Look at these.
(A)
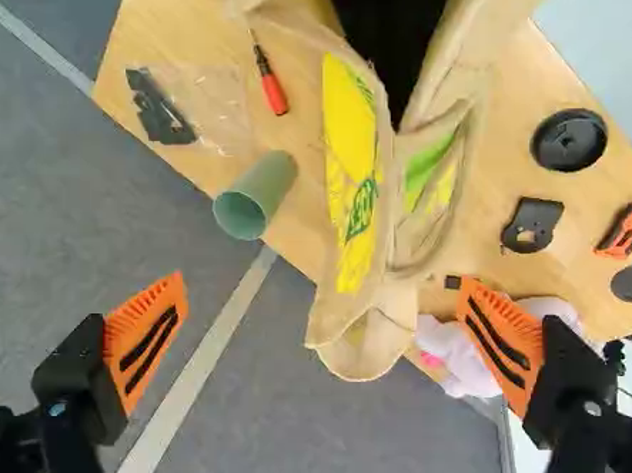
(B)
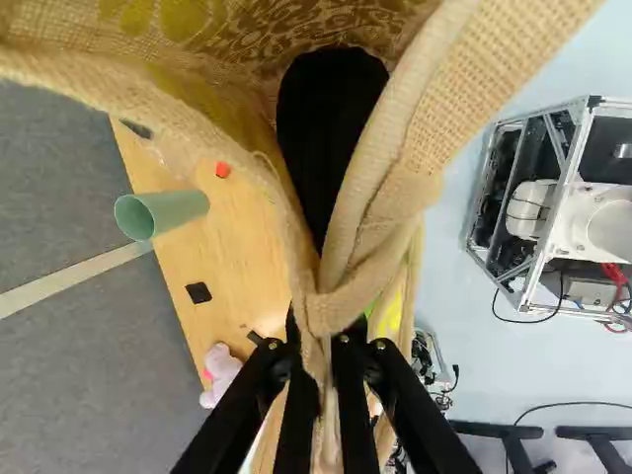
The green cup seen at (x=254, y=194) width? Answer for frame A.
~74 millimeters.
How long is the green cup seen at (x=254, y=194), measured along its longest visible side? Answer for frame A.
~173 millimeters.
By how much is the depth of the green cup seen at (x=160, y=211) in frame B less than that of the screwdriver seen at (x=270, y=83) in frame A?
100 millimeters.
